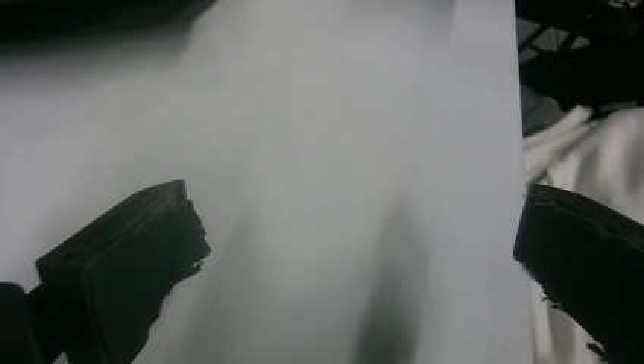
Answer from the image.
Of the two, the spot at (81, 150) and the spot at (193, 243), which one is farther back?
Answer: The spot at (81, 150).
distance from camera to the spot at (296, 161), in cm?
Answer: 14.2 cm.
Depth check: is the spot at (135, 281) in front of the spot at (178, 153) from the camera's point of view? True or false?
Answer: True.
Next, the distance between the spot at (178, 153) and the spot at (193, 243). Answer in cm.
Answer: 5.4 cm.
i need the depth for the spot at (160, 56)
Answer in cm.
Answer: 15.2 cm.
